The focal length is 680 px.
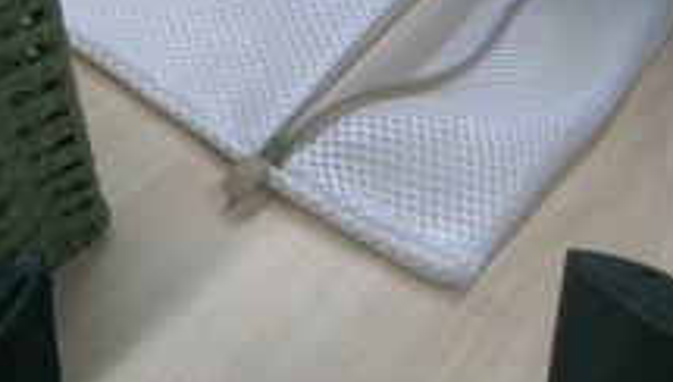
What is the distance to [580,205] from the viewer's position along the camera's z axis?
25.5 cm

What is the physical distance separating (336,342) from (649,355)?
0.423 ft

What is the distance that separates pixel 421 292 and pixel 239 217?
64mm

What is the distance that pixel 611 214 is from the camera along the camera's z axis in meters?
0.26

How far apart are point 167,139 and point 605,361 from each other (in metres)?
0.18

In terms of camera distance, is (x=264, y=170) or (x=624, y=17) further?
(x=624, y=17)

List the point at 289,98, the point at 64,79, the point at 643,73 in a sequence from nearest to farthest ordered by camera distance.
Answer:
the point at 64,79 → the point at 289,98 → the point at 643,73

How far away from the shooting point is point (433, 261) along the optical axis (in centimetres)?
21.8

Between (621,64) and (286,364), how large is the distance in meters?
0.19

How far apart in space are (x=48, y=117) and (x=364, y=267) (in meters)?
0.11

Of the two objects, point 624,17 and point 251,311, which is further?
point 624,17

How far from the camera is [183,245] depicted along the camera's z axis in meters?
0.21

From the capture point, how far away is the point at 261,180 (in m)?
0.23

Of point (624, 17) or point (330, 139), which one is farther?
point (624, 17)

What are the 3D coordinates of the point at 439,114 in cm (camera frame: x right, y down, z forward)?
(3.5, -2.7, 25.0)

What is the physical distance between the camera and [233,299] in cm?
20.5

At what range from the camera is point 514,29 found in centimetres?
29.4

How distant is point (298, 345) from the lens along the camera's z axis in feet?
0.65

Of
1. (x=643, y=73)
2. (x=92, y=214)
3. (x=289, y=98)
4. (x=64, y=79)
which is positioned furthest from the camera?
(x=643, y=73)

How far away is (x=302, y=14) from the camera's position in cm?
26.8

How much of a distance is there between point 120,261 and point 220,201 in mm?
40

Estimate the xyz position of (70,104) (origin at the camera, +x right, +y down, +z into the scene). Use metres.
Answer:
(-0.067, -0.022, 0.167)

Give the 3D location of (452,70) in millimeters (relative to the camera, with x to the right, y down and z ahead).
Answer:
(43, -45, 271)
